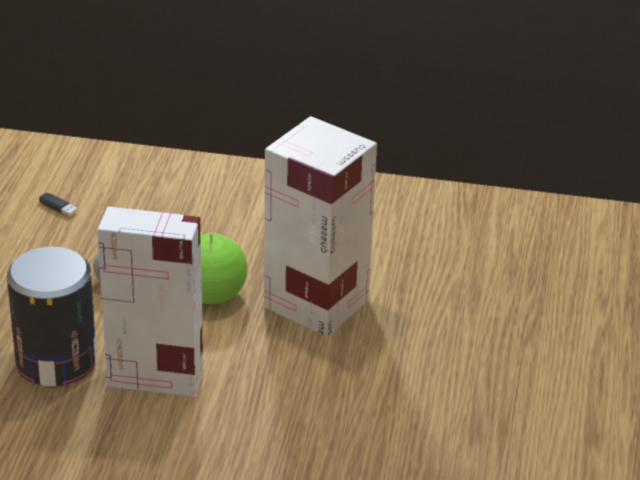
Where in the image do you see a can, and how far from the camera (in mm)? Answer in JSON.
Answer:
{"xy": [52, 316], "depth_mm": 1551}

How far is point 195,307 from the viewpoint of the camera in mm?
1546

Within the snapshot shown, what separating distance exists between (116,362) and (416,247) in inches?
14.23

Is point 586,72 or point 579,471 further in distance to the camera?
point 586,72

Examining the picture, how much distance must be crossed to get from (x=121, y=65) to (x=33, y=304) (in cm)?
67.3

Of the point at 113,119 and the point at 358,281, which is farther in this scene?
the point at 113,119

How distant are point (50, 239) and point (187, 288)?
0.309m

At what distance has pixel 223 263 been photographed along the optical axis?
5.477 ft

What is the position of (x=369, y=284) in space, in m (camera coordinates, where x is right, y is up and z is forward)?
(0.048, -0.043, 1.705)

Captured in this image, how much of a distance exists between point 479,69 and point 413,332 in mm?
500

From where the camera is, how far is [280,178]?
1.604 metres

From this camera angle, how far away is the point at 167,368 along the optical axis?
5.189 ft

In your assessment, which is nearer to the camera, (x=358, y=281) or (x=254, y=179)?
(x=358, y=281)

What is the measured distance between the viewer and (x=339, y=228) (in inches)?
63.41

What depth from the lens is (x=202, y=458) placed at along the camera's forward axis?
60.35 inches

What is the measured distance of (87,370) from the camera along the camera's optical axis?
63.34 inches

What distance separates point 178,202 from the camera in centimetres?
184.5

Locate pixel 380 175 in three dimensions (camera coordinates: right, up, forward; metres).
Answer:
(0.065, 0.069, 1.895)
